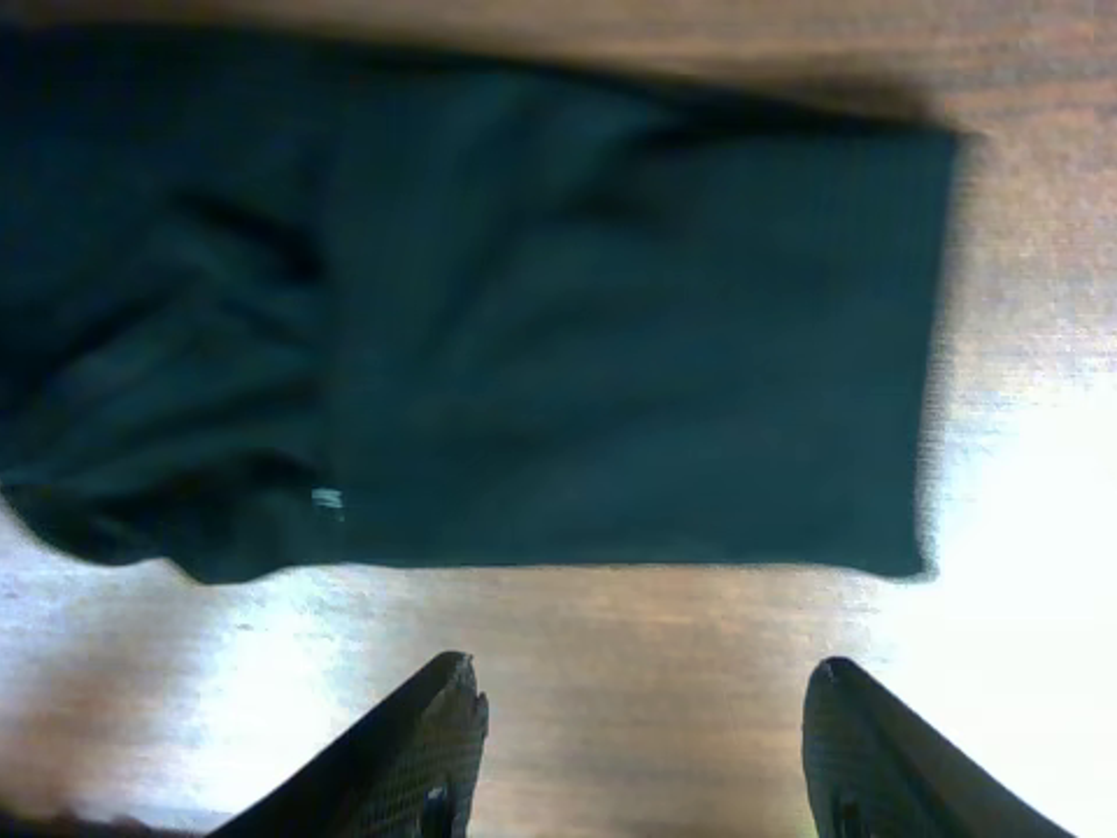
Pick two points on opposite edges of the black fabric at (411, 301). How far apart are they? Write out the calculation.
Physical span ≈ 19.2 cm
Opposite edges: (391, 564), (431, 54)
Span in the image = sqrt((431 - 391)^2 + (564 - 54)^2) = 512 px
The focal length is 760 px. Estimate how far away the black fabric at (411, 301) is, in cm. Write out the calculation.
Depth = focal length * physical span / span in the image = 760 * 19.2 / 512 = 28.5 cm
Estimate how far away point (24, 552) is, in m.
0.345
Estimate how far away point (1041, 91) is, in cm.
22.8
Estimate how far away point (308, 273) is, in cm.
27.2
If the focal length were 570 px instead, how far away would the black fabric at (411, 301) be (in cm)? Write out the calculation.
Depth = focal length * physical span / span in the image = 570 * 19.2 / 512 = 21.4 cm
